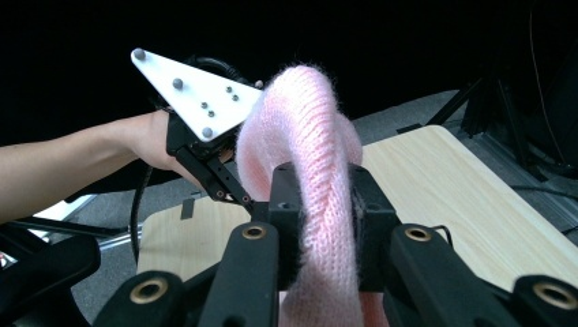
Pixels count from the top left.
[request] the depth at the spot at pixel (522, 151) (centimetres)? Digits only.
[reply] 121.5
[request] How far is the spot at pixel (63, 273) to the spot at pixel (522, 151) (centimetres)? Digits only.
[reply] 153.9
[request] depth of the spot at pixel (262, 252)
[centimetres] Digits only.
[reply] 6.4
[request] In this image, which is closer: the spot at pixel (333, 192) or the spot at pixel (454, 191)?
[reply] spot at pixel (333, 192)
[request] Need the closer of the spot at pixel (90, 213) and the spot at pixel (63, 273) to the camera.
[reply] spot at pixel (63, 273)
